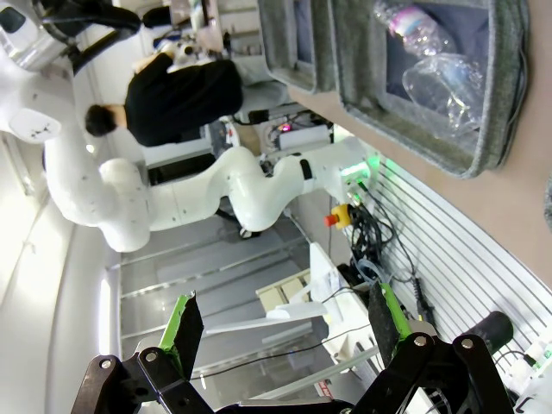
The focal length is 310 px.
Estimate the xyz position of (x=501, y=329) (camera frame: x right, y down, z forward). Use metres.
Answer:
(0.446, 0.224, 0.474)

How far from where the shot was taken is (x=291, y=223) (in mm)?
4349

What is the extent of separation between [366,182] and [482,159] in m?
0.59

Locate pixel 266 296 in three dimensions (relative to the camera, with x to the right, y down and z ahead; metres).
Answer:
(-0.068, 0.766, 2.897)

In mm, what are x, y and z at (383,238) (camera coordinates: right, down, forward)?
(317, 69, 874)

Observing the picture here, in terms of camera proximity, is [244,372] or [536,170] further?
[244,372]

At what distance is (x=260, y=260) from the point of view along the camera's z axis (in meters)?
3.84

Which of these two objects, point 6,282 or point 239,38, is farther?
point 239,38

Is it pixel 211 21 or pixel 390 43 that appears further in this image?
pixel 211 21

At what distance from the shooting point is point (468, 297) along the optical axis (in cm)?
59.1

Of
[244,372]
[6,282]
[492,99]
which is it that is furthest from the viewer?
[244,372]

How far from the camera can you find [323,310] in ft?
3.83

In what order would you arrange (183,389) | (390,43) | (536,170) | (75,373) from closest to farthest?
(183,389)
(536,170)
(390,43)
(75,373)

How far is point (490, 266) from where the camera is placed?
0.52m

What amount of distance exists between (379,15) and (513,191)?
0.29m

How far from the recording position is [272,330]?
10.233 feet

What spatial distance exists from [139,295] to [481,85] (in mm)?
3729

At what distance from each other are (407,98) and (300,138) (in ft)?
7.17

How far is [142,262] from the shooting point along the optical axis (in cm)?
375.7

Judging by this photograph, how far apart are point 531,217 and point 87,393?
0.42 m

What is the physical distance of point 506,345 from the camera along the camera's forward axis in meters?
0.48

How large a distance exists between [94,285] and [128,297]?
2.204ft

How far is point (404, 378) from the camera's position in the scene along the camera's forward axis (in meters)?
0.08
